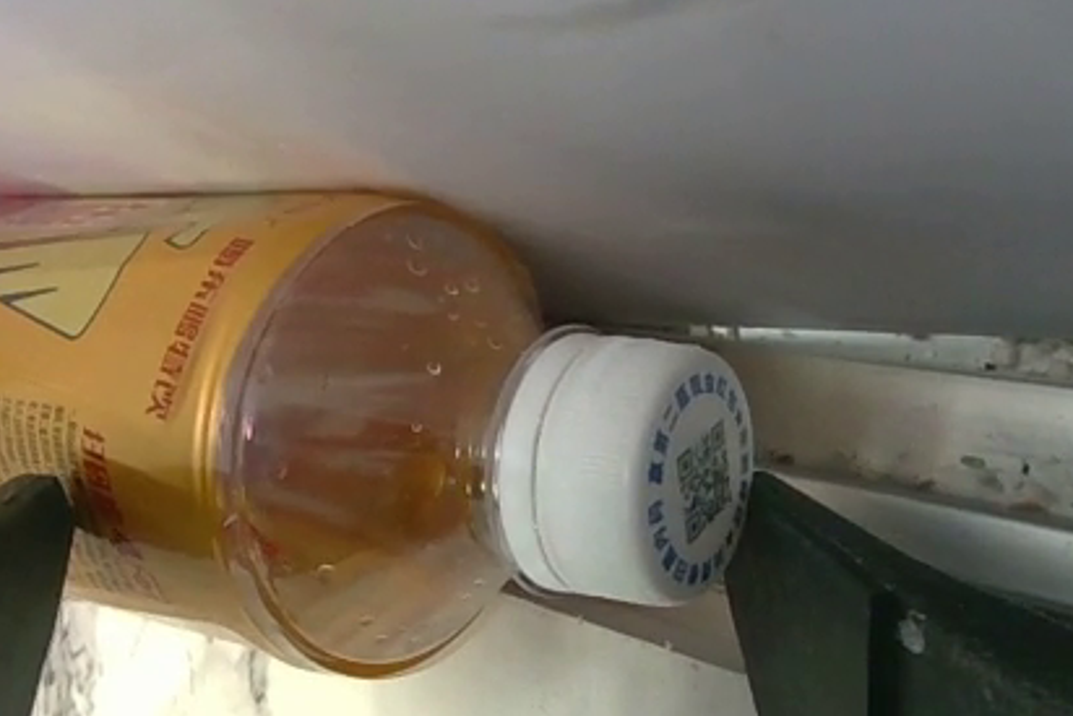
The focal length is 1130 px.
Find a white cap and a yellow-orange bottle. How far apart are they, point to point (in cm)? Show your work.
White cap: pixel (626, 430), depth ~ 12.3 cm
Yellow-orange bottle: pixel (295, 391), depth ~ 13.4 cm
Gap across the image ~ 3.7 cm
Depth gap = 13.4 - 12.3 = 1.1 cm
Distance = sqrt(gap across the image**2 + depth gap**2) = sqrt(3.7**2 + 1.1**2) = 3.9 cm
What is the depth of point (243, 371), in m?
0.132
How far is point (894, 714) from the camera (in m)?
0.094
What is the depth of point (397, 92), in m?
0.124
